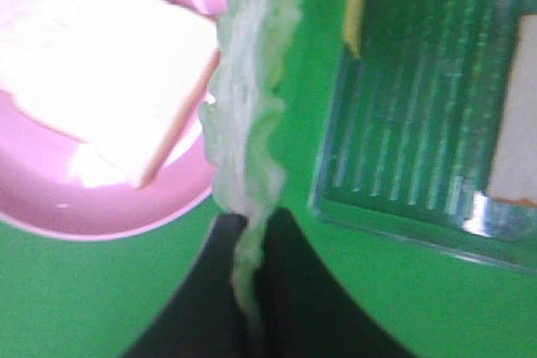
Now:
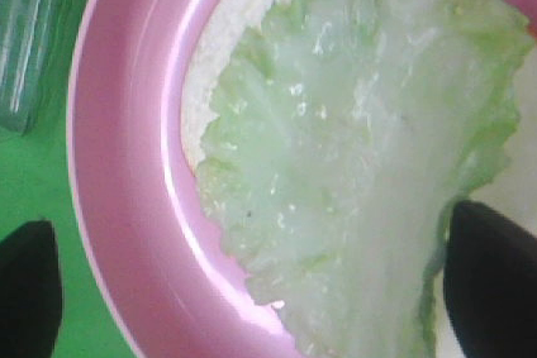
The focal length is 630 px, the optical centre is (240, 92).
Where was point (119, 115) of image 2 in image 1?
out of view
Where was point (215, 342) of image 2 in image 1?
[2, 178]
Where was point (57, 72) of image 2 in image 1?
out of view
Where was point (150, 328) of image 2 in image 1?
out of view
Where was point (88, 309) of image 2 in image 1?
out of view
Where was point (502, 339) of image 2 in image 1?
on the gripper
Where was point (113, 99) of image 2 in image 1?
out of view
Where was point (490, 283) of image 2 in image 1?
on the gripper
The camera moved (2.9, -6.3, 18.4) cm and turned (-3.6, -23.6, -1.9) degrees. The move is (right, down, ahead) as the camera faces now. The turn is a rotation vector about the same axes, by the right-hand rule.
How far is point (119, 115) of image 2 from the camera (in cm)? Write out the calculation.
Match in image 1: out of view, so can't triangulate
Depth by eye ≈ 23.4 cm
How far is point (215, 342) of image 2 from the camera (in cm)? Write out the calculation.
Match in image 1: (2, 178)
Lens distortion: small
With the camera's turn undone = (2, 178) rotated by (3.6, 23.6, 1.9) degrees = (271, 130)
Disparity in y = 130 - 342 = -212 px
Pixels from centre = 130 - 92 = 38 px
Depth = (focal length * move down - pixels from centre * move ahead) / disparity = (630 * (-6.3) - 38 * 18.4) / (-212) = (-3969 - 699.2) / (-212) = -4668.2 / (-212) = 22.0 cm
